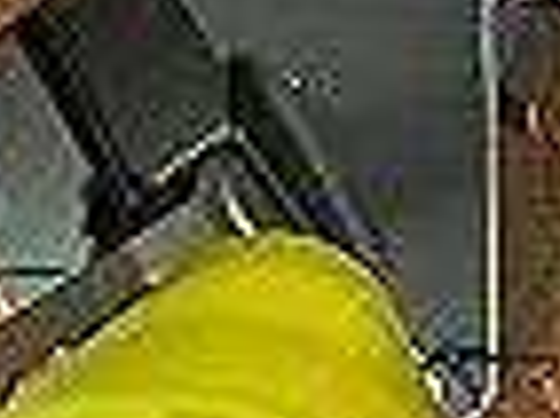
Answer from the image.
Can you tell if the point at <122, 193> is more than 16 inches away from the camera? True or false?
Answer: True
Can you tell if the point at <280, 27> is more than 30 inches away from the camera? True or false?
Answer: False
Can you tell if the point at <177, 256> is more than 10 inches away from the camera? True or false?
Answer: True
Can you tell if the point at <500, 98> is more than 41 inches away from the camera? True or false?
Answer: False
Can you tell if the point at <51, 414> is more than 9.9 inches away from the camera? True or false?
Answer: False
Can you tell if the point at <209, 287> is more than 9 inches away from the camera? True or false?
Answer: False
